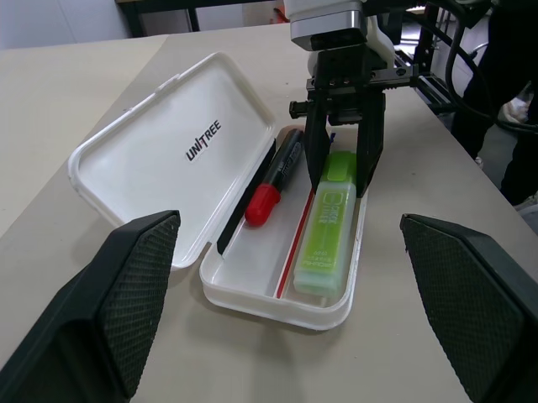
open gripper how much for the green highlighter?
2.6cm, roughly.
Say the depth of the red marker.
Its depth is about 25.5cm.
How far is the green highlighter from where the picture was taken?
It's roughly 19.8cm from the lens.
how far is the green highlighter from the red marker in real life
They're about 7.5cm apart.
